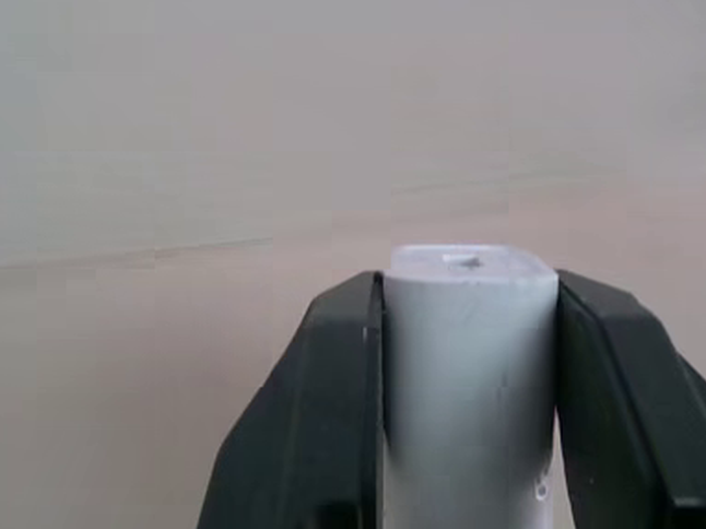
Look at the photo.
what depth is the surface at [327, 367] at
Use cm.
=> 7.3 centimetres
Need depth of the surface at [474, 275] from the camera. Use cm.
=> 8.6 centimetres
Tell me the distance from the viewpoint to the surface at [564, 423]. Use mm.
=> 86 millimetres
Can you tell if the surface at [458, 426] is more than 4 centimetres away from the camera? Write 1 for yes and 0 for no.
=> 1
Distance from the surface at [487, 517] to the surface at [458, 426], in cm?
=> 1.2 centimetres
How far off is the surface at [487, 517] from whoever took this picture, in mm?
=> 89 millimetres
